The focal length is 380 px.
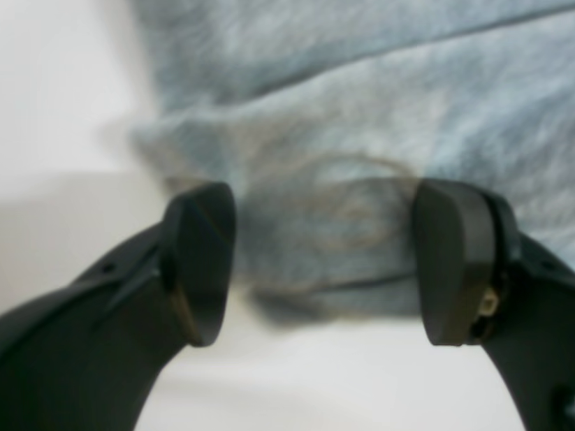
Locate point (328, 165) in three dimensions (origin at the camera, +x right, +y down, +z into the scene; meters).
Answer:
(0.012, -0.014, 0.104)

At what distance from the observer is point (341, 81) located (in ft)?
0.35

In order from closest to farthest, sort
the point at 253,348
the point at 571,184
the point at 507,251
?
1. the point at 507,251
2. the point at 571,184
3. the point at 253,348

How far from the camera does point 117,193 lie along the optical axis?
5.47 inches

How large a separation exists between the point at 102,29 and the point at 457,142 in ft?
0.36

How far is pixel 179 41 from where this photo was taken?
0.12 m

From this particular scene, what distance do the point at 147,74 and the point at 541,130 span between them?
4.62 inches

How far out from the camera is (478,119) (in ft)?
0.34

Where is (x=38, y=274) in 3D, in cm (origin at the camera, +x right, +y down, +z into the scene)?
(-9.7, 2.3, 16.1)

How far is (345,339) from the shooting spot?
13.6 cm

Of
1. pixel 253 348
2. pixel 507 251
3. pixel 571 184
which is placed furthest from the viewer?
pixel 253 348

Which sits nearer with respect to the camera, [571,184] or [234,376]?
[571,184]

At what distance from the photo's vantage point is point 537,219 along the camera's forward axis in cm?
9.8

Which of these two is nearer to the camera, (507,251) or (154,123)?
(507,251)

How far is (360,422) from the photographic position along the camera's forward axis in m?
0.15

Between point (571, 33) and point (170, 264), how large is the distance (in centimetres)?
11.7

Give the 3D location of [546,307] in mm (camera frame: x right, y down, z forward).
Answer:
(48, 17, 65)

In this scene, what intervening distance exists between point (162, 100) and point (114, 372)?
0.08 metres

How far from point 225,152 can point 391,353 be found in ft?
0.30

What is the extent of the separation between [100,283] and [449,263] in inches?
2.74

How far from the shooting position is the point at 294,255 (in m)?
0.11

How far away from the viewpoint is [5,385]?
5.6cm

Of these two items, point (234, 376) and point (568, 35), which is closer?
point (568, 35)
